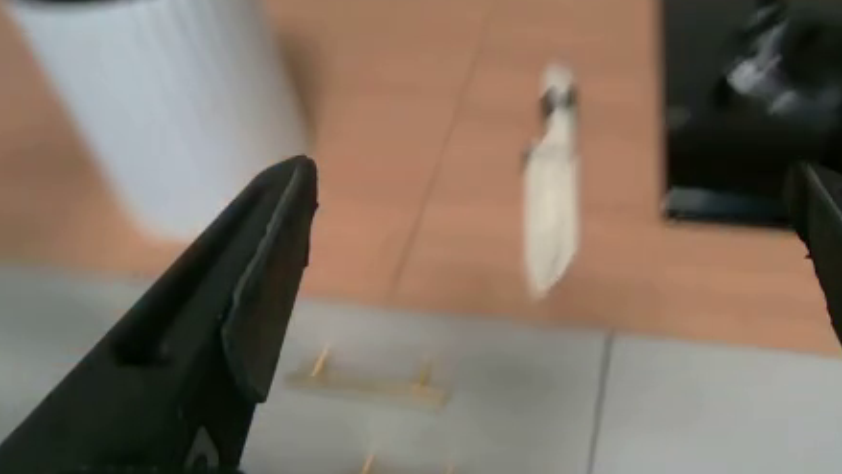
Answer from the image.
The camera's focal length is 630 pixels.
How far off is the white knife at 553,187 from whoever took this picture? Approximately 50.8 cm.
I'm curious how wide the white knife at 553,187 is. Approximately 4.2 cm.
